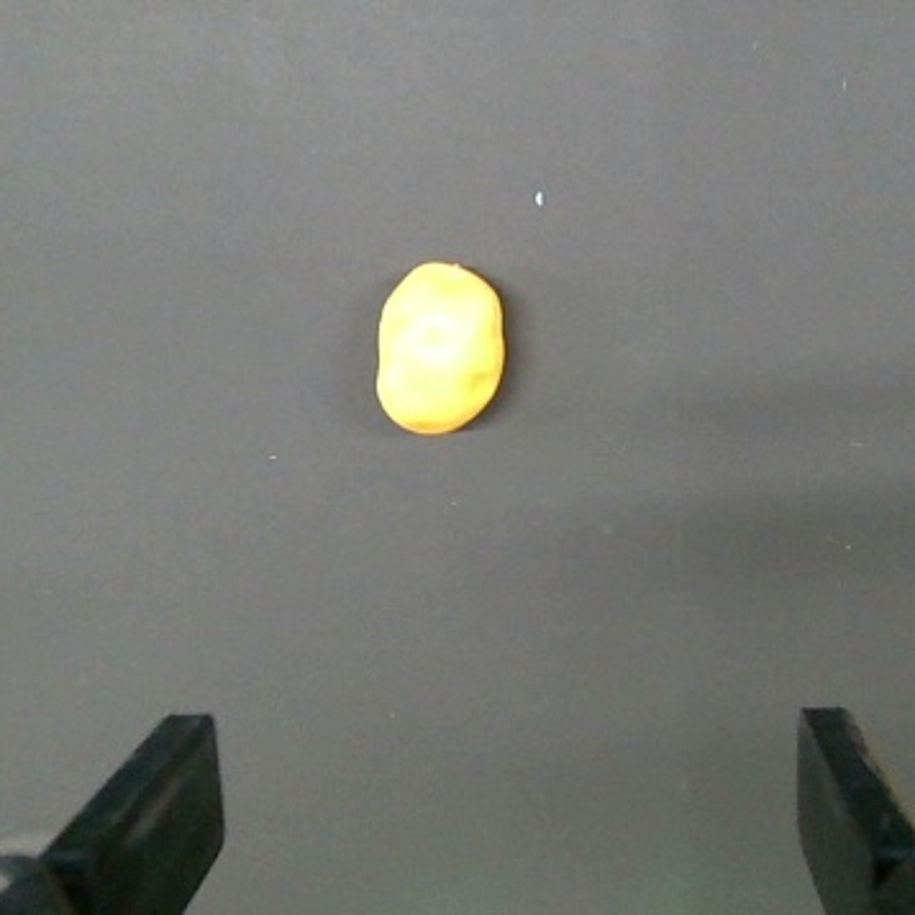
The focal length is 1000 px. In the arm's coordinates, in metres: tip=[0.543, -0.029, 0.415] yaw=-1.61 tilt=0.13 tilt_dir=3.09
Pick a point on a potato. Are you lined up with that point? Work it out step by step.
Potato: at (439, 347)
Spot straight below the gripper: (557, 352)
Error right in the picture ≈ -0.061 m
Error up in the picture ≈ 0.014 m
Picture right, in the arm's axes = (cos(yaw), sin(yaw)) = (cos(-1.61), sin(-1.61)) = (-0.039, -0.999)
Picture up, in the arm's axes = (-sin(yaw), cos(yaw)) = (0.999, -0.039)
Move = error right × picture right + error up × picture up = -0.061 × (-0.039, -0.999) + 0.014 × (0.999, -0.039) = (0.016, 0.060) m
Target = tip + move = (0.543, -0.029) + (0.016, 0.060) = (0.559, 0.031) m
Distance to move = √(0.016² + 0.060²) = 0.062 m
Lined up (within 0.02 m)? 0.062 ≥ 0.02, so no
